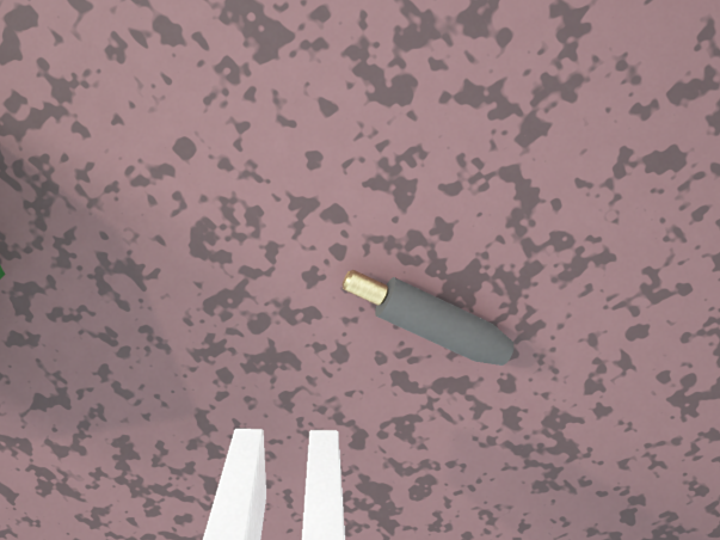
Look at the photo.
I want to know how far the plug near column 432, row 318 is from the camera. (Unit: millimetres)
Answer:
171 millimetres from the camera.
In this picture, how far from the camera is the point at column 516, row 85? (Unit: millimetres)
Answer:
154 millimetres or so.
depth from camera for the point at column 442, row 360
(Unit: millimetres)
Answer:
189 millimetres or so.
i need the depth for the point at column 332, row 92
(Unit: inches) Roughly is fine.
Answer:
Its depth is about 6 inches.
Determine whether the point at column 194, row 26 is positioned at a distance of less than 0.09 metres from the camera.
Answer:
Nope.
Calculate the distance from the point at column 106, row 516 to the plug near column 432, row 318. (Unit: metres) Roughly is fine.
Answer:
Around 0.13 metres.
